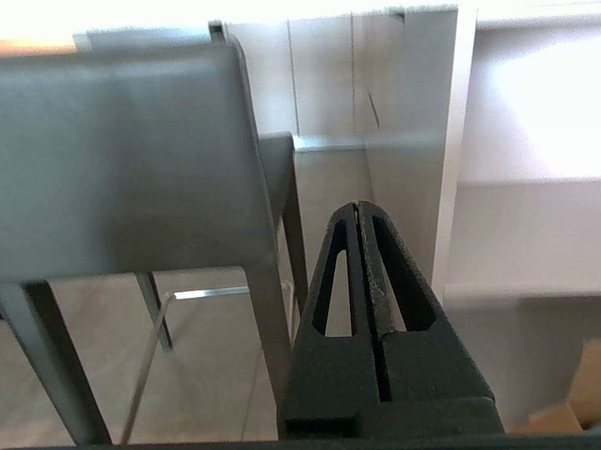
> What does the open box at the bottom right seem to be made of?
It seems to be made of cardboard.
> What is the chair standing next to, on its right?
A white shelving unit
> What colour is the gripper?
Black
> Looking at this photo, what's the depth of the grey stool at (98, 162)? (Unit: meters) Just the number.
0.45
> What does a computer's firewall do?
It monitors and filters network traffic to block unwanted connections.
